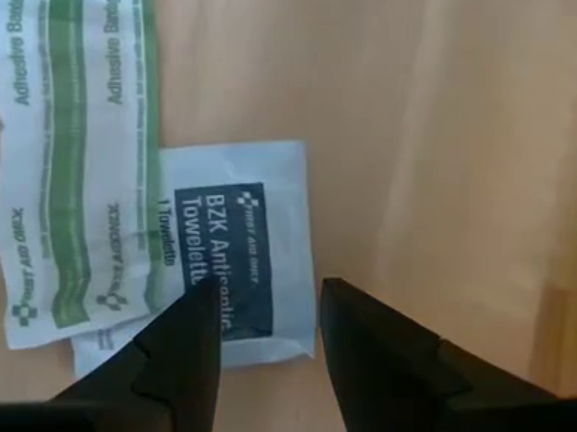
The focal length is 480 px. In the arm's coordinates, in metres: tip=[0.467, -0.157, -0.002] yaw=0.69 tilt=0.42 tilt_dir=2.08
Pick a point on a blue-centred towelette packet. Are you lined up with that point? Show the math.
Blue-centred towelette packet: pixel (246, 249)
Spot straight below the gripper: (278, 294)
Gap right in the image: about -0.008 m
Gap up in the image: about 0.011 m
Image right, in the arm's axes = (cos(yaw), sin(yaw)) = (cos(0.69), sin(0.69)) = (0.771, 0.637)
Image up, in the arm's axes = (-sin(yaw), cos(yaw)) = (-0.637, 0.771)
Move = gap right * image right + gap up * image up = -0.008 * (0.771, 0.637) + 0.011 * (-0.637, 0.771) = (-0.013, 0.003) m
Target = tip + move = (0.467, -0.157) + (-0.013, 0.003) = (0.454, -0.154) m
Distance to move = sqrt((-0.013)^2 + 0.003^2) = 0.013 m
Lined up (within 0.02 m)? 0.013 < 0.02, so yes
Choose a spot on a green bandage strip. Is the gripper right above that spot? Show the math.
Green bandage strip: pixel (76, 154)
Spot straight below the gripper: (278, 294)
Gap right in the image: about -0.046 m
Gap up in the image: about 0.031 m
Image right, in the arm's axes = (cos(yaw), sin(yaw)) = (cos(0.69), sin(0.69)) = (0.771, 0.637)
Image up, in the arm's axes = (-sin(yaw), cos(yaw)) = (-0.637, 0.771)
Move = gap right * image right + gap up * image up = -0.046 * (0.771, 0.637) + 0.031 * (-0.637, 0.771) = (-0.055, -0.005) m
Target = tip + move = (0.467, -0.157) + (-0.055, -0.005) = (0.412, -0.162) m
Distance to move = sqrt((-0.055)^2 + (-0.005)^2) = 0.055 m
Lined up (within 0.02 m)? 0.055 >= 0.02, so no
